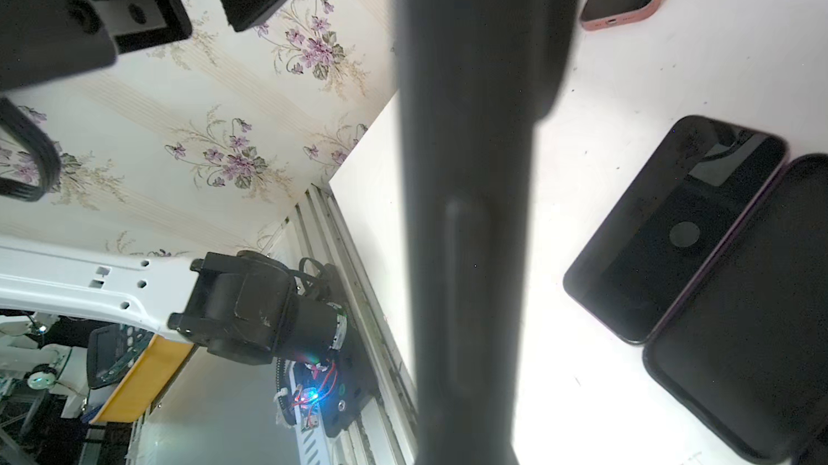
[request] How wide is the dark phone at pixel <709, 168> where the fingers would close on it (centimetres)? Leave out the unit.
[reply] 6.8
[request] I want to know how far the dark phone at pixel <709, 168> is from the camera. [centimetres] Leave out the unit.
[reply] 24.2
[request] What is the longest dimension of the dark phone at pixel <709, 168> (centimetres)? Leave out the unit.
[reply] 14.7
